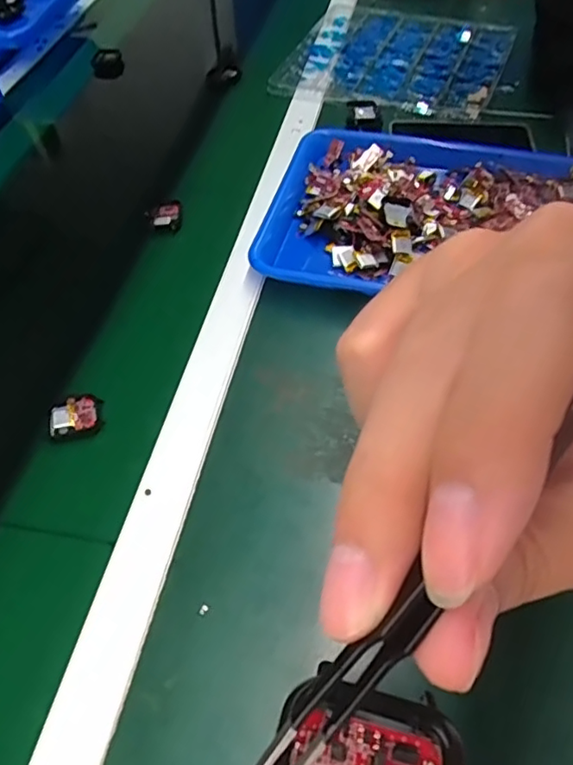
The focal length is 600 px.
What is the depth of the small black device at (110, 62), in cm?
88.1
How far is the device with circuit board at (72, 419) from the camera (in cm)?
48.5
